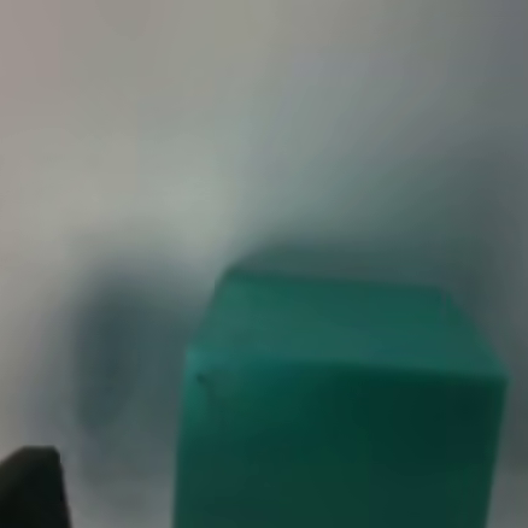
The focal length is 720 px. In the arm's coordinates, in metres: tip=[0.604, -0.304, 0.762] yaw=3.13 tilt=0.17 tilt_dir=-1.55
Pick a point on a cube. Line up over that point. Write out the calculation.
Cube: at (341, 422)
Going straight down, the gripper lands at: (317, 480)
Offset right in the image: about 0.003 m
Offset up in the image: about 0.017 m
Image right, in the arm's axes = (cos(yaw), sin(yaw)) = (cos(3.13), sin(3.13)) = (-1.000, 0.012)
Image up, in the arm's axes = (-sin(yaw), cos(yaw)) = (-0.012, -1.000)
Move = offset right * image right + offset up * image up = 0.003 * (-1.000, 0.012) + 0.017 * (-0.012, -1.000) = (-0.003, -0.017) m
Target = tip + move = (0.604, -0.304) + (-0.003, -0.017) = (0.601, -0.321) m
Distance to move = sqrt((-0.003)^2 + (-0.017)^2) = 0.017 m
Lined up already (within 0.02 m)? 0.017 < 0.02, so yes
